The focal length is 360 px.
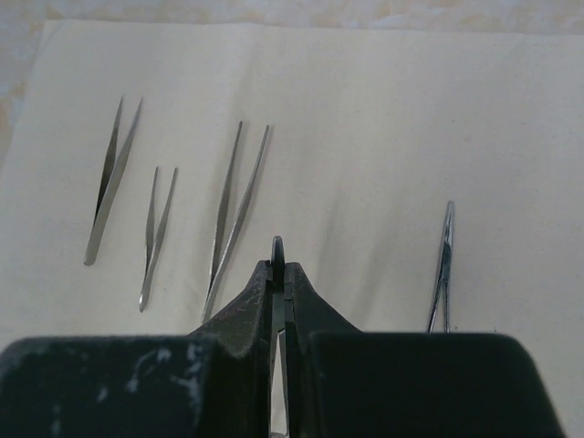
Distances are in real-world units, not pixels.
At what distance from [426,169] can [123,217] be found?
0.696 ft

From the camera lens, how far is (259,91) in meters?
0.246

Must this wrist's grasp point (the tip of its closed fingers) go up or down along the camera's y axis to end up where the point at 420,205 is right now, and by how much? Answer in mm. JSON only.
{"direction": "up", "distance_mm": 30}

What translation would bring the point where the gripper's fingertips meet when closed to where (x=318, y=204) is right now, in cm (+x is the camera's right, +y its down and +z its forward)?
(2.0, -3.1, 7.4)

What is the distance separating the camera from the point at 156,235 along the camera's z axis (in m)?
0.253

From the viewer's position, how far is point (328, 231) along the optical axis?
21.9 centimetres

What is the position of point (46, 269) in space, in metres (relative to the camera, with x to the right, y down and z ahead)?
(-0.193, 0.037, 0.277)

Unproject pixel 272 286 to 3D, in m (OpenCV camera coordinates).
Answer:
(-0.006, 0.020, 0.113)

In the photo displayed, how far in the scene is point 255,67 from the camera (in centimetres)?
24.9

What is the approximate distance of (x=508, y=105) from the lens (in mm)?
200

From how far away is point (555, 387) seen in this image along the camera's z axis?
0.176m

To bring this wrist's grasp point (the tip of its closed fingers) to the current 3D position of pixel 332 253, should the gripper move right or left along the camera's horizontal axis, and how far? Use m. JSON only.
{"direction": "right", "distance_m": 0.028}

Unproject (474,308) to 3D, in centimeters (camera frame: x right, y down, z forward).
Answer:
(9.8, 4.7, 19.1)

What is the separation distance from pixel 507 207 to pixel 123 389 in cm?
21.0

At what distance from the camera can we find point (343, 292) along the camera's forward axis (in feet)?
0.694

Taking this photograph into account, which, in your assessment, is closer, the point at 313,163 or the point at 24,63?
the point at 313,163

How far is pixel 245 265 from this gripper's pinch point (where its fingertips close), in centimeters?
8.7

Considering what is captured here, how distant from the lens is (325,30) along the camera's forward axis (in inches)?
9.40

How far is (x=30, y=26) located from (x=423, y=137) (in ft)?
1.181

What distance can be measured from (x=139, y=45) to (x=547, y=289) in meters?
0.325

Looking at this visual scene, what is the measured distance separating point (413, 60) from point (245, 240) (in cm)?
15.4

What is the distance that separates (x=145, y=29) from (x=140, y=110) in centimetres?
6.9

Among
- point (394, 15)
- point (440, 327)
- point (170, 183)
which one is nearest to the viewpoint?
point (440, 327)

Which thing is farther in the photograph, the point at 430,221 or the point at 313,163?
the point at 313,163

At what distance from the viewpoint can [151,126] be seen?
267mm

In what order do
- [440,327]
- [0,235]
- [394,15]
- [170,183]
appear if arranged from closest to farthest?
[440,327] < [394,15] < [170,183] < [0,235]

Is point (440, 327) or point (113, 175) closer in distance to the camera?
point (440, 327)
